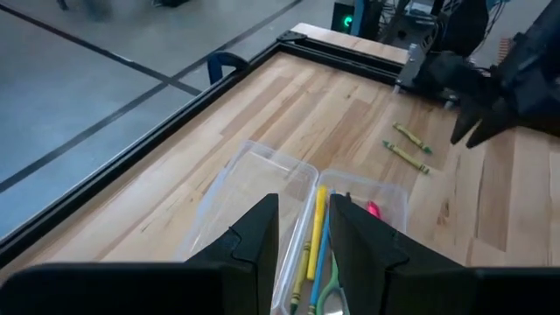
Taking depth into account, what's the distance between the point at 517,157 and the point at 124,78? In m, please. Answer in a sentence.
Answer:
Measured in 3D, the distance from the point at 517,157 to the point at 124,78 is 2.687m.
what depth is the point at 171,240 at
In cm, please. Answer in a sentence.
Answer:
The estimated depth of the point at 171,240 from the camera is 40.1cm.
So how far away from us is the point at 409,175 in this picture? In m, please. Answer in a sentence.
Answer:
Seen from the camera, the point at 409,175 lies at a depth of 0.484m.
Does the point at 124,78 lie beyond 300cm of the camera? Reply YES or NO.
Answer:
NO
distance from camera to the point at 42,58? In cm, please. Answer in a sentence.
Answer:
Relative to the camera, the point at 42,58 sits at a depth of 260.7cm.
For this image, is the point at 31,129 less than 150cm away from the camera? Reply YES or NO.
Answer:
NO
